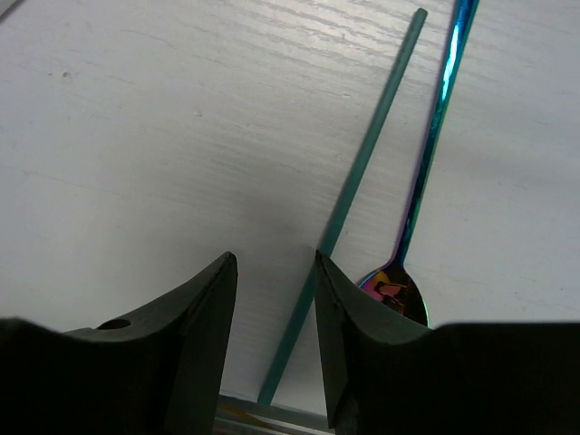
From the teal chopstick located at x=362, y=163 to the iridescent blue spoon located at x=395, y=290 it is 5.7 centimeters.
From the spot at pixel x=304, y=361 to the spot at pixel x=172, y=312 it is 10.8 centimeters.
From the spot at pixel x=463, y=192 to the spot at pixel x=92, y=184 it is 15.8 centimeters.
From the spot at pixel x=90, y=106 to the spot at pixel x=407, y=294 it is 15.5 centimeters.
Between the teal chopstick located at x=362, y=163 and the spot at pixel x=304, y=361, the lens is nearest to the teal chopstick located at x=362, y=163.
